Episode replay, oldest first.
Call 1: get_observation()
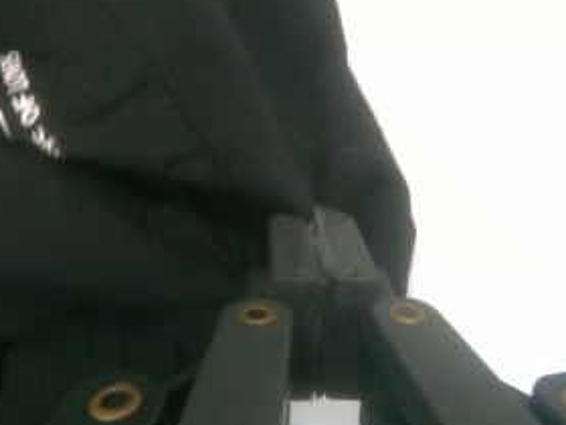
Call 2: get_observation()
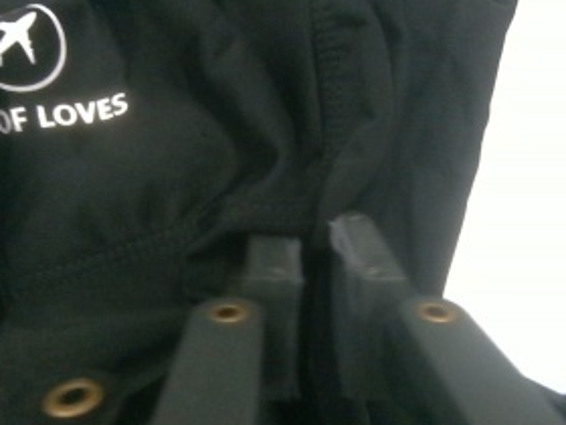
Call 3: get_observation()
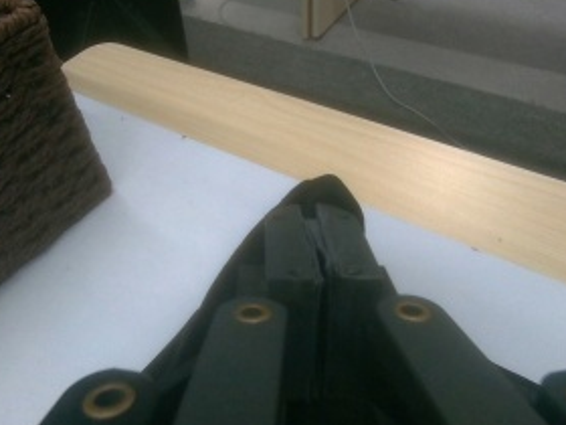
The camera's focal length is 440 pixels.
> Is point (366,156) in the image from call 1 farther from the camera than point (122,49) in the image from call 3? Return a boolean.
False
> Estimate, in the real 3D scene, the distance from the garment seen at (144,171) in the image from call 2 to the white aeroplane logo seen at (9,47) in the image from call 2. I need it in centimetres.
6.0 cm
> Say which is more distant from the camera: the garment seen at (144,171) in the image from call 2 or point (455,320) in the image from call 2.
The garment seen at (144,171) in the image from call 2
